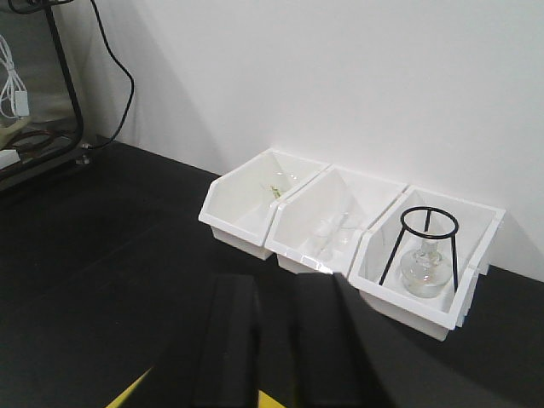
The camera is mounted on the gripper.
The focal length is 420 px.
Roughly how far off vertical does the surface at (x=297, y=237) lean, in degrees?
8 degrees
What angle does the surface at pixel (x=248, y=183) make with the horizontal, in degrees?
82 degrees
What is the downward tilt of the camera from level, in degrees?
32 degrees
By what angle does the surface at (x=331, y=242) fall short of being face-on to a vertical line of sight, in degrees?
4 degrees
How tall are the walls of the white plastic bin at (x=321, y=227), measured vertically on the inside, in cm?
10cm
